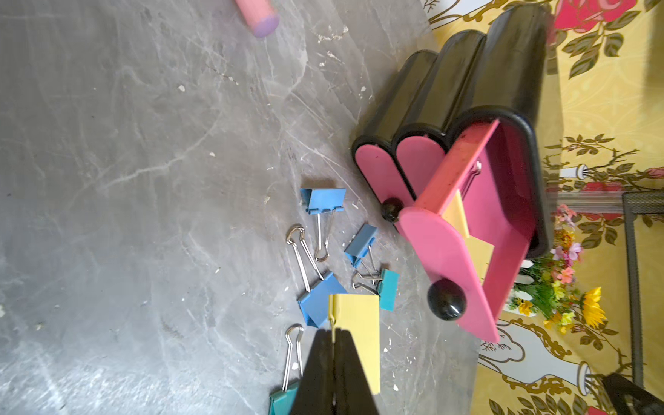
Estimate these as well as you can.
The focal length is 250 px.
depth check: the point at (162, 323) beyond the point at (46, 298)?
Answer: Yes.
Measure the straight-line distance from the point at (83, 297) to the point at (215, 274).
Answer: Straight line: 7.9 cm.
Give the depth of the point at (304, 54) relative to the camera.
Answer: Its depth is about 27.0 cm.
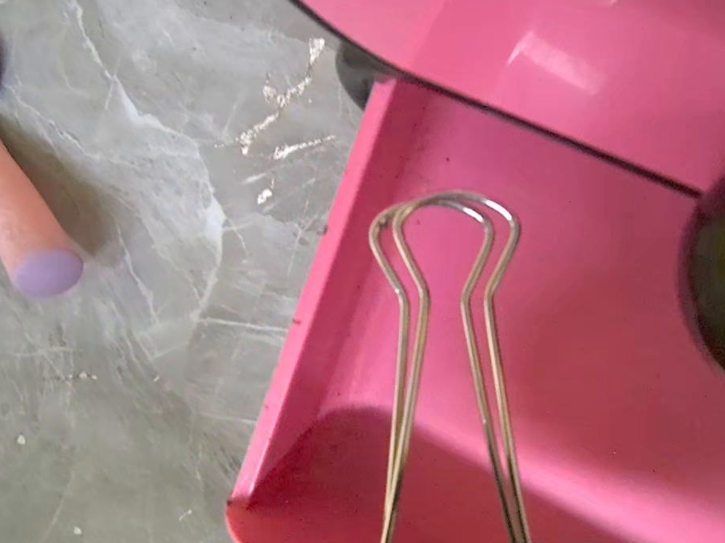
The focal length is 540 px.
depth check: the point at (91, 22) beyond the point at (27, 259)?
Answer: Yes.
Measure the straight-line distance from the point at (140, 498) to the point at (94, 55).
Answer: Straight line: 20.1 cm.
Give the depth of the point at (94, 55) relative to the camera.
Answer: Its depth is about 29.5 cm.
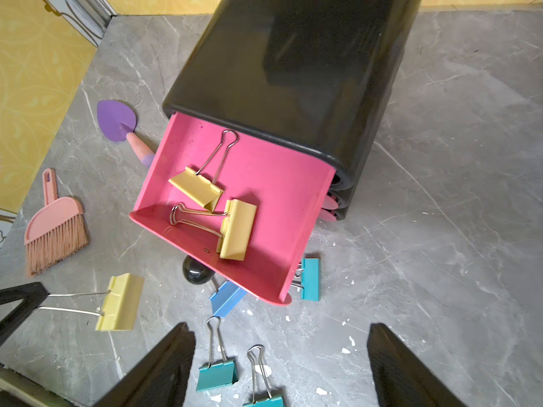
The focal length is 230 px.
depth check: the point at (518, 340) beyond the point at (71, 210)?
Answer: No.
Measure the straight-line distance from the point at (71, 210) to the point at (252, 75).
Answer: Straight line: 43.7 cm.
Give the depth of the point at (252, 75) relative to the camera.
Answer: Its depth is about 19.9 cm.
